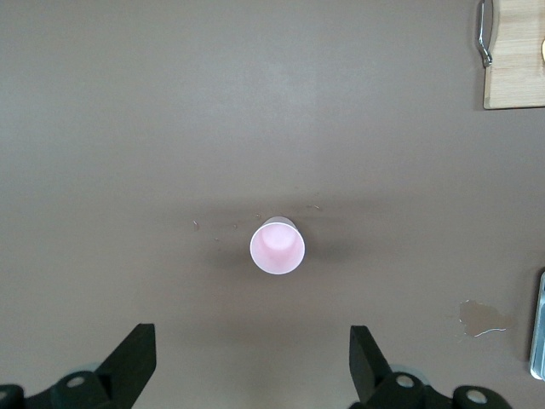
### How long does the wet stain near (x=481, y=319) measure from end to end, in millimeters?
About 87 millimeters, I think.

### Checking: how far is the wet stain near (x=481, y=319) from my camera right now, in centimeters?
Maybe 57.3 centimeters.

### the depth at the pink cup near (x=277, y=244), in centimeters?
Somewhere near 54.6 centimeters.

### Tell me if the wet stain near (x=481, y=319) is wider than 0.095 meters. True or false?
False.

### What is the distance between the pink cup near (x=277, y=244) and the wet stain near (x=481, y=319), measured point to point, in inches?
15.1 inches

